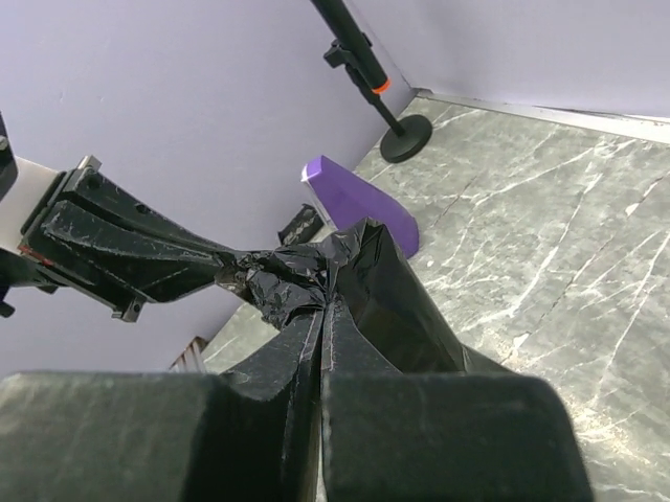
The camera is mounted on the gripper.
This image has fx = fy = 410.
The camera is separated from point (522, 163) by 591 mm.
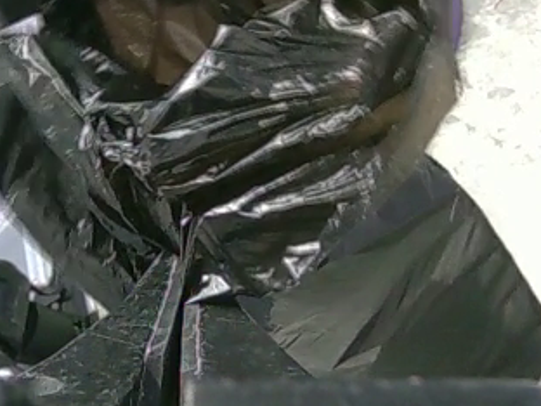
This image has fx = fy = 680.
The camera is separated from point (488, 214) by 503 mm.
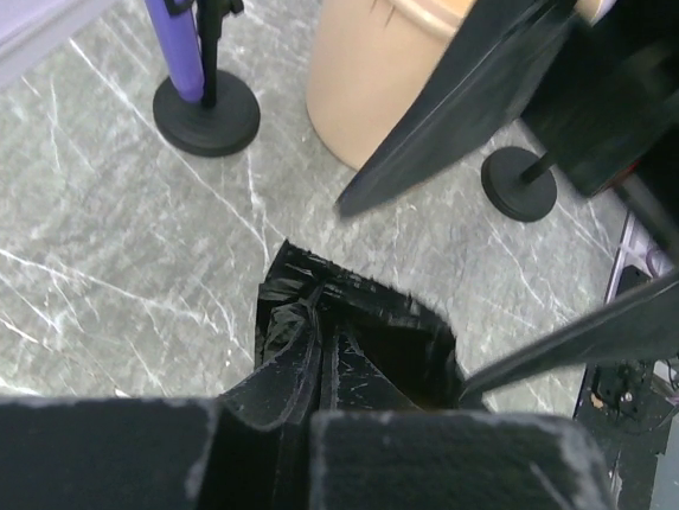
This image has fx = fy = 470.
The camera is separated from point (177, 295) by 448 mm.
